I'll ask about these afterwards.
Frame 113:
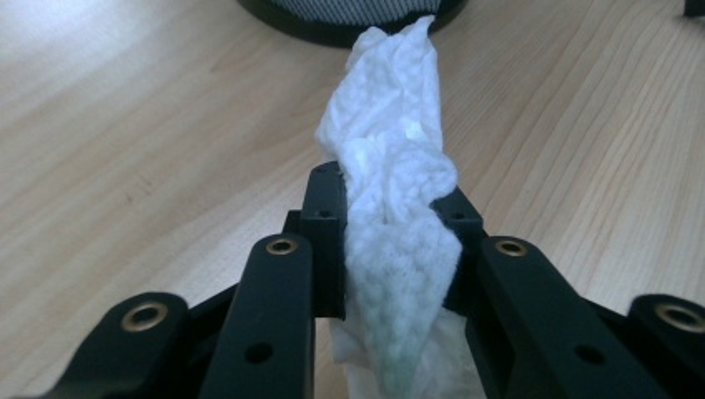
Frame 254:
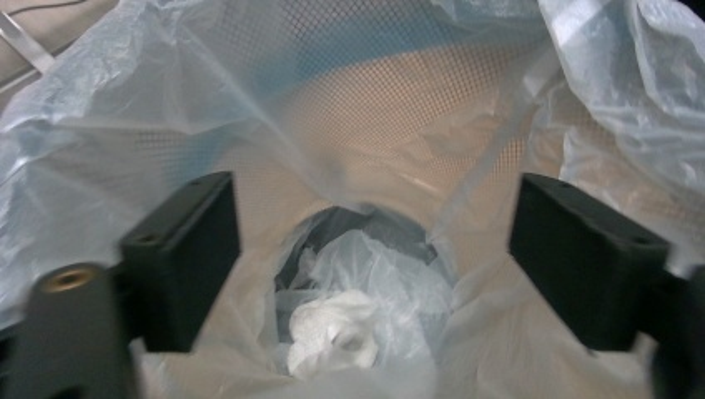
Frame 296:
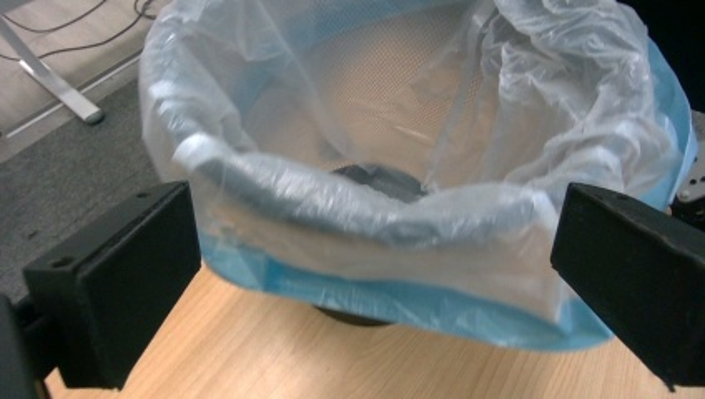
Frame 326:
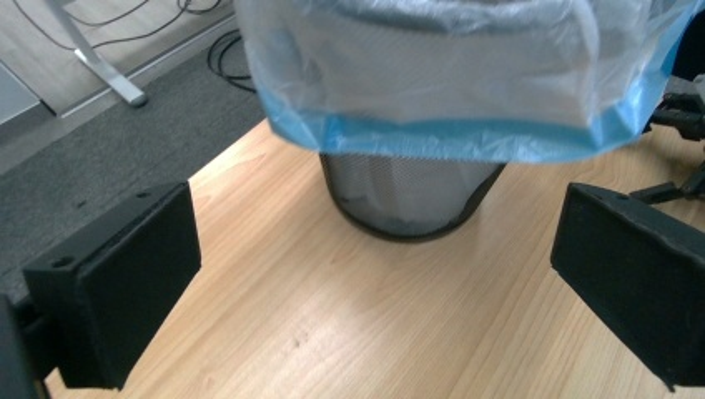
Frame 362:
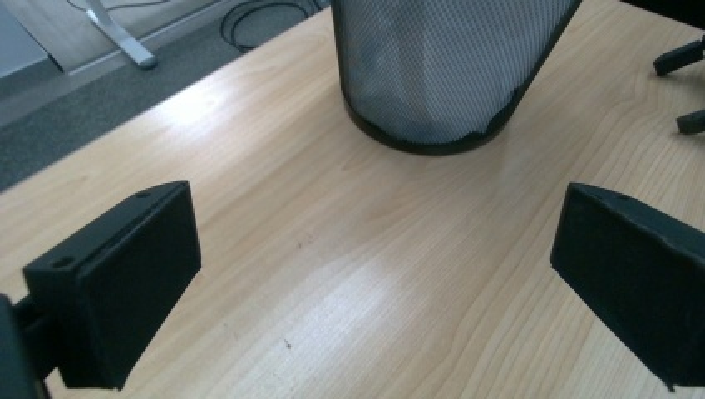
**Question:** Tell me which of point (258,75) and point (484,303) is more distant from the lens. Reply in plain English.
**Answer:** Point (258,75) is more distant.

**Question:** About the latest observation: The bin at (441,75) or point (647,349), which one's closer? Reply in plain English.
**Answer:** I'd say point (647,349).

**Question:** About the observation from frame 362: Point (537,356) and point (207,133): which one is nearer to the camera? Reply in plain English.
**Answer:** The closer one is point (537,356).

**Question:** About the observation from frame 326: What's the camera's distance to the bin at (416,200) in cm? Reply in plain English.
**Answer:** It's 31.8 cm away.

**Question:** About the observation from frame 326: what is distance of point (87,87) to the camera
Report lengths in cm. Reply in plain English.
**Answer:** Roughly 150.3 cm.

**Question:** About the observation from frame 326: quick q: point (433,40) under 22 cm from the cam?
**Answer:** Yes.

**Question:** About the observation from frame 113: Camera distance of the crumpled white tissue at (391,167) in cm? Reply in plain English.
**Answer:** Maybe 9.6 cm.

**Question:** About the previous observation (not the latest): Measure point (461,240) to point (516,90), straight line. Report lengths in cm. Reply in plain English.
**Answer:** About 24.1 cm.

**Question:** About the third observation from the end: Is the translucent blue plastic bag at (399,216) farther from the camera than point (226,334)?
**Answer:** No.

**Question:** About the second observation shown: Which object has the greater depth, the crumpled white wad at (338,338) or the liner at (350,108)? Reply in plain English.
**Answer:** The more distant is the crumpled white wad.

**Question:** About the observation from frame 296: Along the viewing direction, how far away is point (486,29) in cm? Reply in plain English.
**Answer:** The camera is 24.2 cm from point (486,29).

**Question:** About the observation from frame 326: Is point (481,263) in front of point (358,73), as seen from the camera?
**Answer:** No.

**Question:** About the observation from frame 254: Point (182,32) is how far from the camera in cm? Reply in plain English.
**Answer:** Maybe 13.8 cm.

